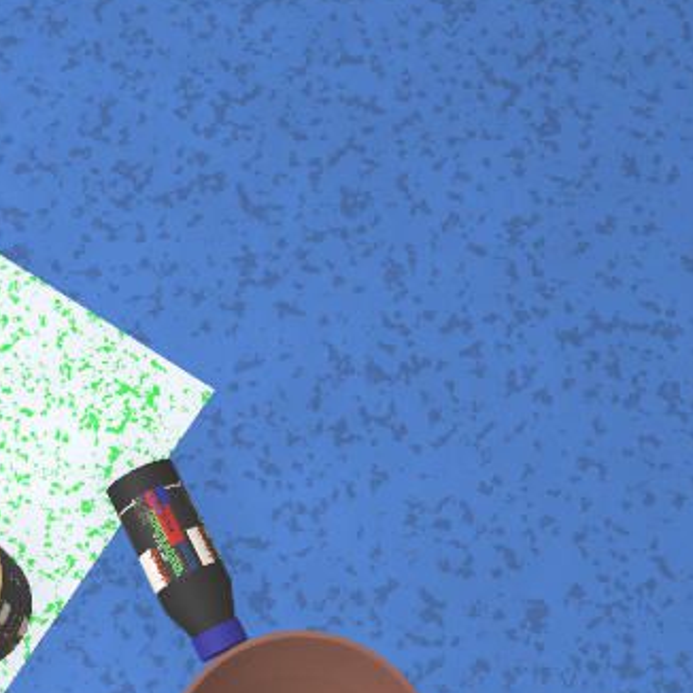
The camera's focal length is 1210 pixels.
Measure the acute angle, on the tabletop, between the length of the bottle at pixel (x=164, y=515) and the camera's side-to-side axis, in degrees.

Roughly 62 degrees.

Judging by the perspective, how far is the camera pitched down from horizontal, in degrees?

Roughly 70 degrees.

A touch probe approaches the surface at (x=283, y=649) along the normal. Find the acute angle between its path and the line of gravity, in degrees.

Roughly 64 degrees.

